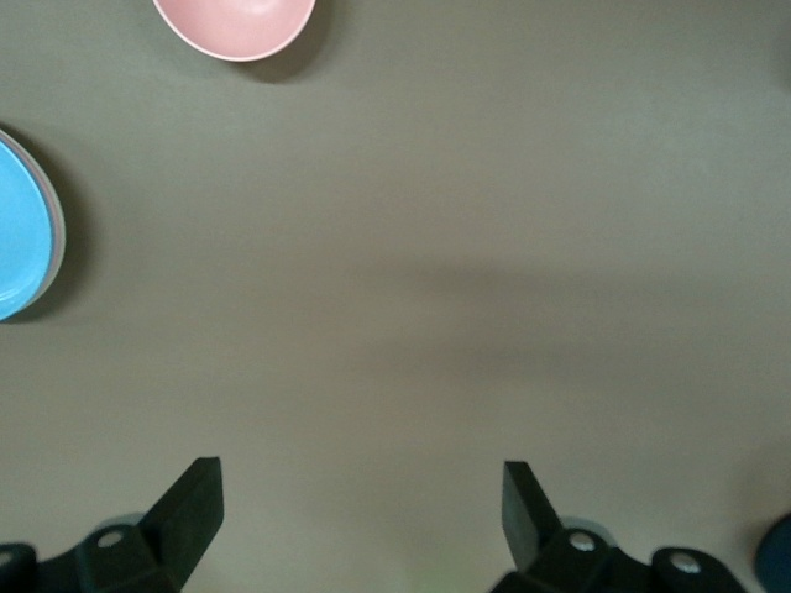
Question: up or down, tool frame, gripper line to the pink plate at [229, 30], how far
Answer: Up by 26.7 cm

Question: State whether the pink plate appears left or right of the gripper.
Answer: Left

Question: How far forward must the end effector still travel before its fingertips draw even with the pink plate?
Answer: Around 29.3 cm

